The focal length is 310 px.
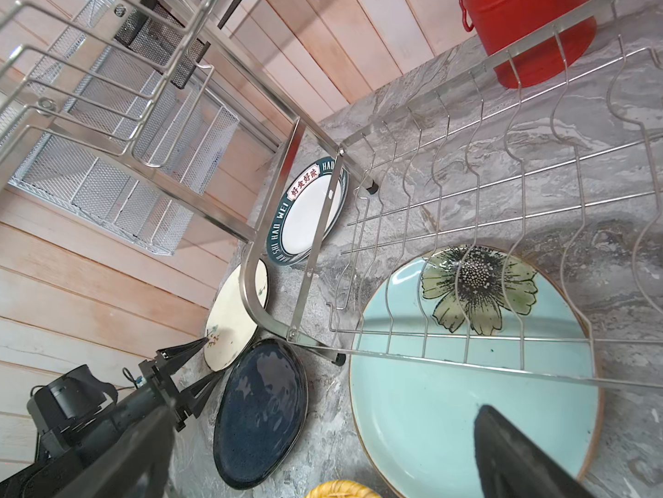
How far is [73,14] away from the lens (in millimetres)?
597

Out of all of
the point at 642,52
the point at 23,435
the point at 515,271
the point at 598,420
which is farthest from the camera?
the point at 23,435

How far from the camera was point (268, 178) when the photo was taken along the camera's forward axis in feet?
2.608

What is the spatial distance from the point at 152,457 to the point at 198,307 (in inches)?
29.12

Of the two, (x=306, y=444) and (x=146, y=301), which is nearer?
(x=306, y=444)

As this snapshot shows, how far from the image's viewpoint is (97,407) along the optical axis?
0.403m

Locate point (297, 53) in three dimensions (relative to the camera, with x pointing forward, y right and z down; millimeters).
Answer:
(608, -68, -363)

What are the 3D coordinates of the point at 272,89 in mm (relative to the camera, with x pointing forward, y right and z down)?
(343, -66, -168)

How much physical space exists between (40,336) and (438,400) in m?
0.701

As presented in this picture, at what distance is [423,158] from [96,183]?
53.8cm

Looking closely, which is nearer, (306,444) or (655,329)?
(655,329)

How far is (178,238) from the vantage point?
1.991 ft

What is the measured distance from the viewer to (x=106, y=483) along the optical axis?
0.198 ft

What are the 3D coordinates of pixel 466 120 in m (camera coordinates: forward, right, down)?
(0.385, 0.166, -0.149)

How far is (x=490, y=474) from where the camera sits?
0.087 meters

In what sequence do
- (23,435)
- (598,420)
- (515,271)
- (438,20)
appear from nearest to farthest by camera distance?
(598,420) → (515,271) → (438,20) → (23,435)

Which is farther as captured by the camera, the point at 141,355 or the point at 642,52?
the point at 141,355

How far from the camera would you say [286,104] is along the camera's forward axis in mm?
354

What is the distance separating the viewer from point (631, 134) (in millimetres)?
252

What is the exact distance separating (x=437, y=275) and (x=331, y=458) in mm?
203

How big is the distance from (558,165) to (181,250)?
2.363 feet

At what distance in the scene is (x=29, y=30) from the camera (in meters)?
0.554

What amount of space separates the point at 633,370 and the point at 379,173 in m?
0.338
